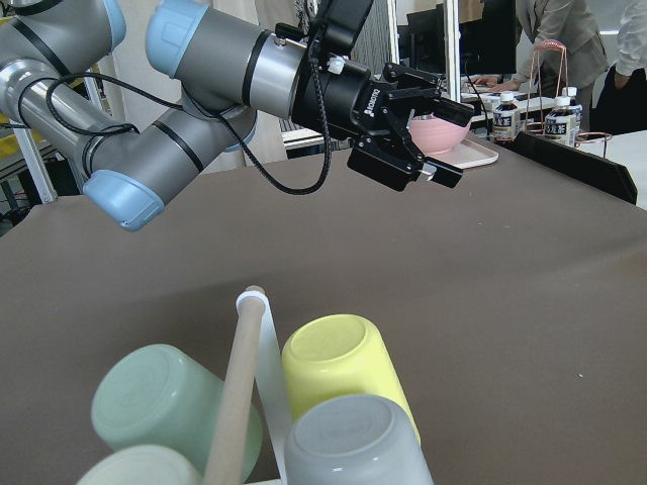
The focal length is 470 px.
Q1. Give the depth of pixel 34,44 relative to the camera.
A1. 496mm.

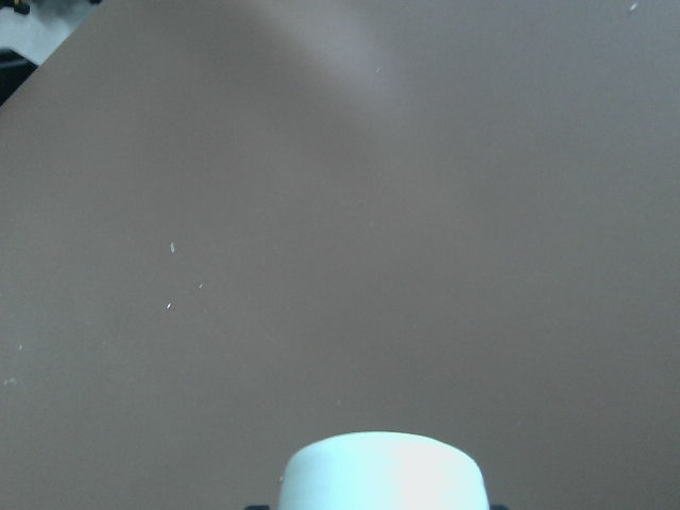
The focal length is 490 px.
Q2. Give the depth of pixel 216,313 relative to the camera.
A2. 348mm.

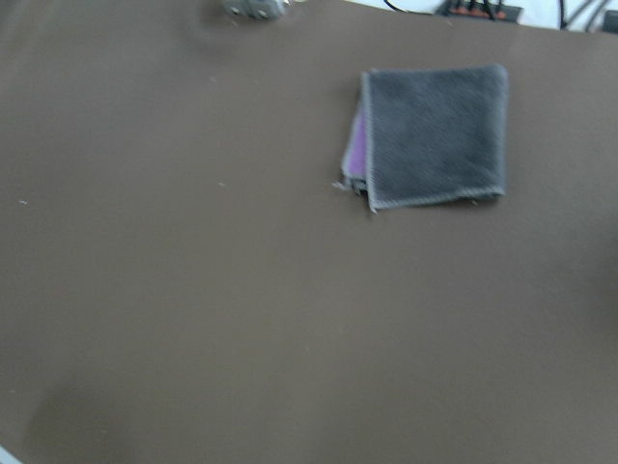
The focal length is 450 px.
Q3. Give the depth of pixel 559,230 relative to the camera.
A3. 335mm.

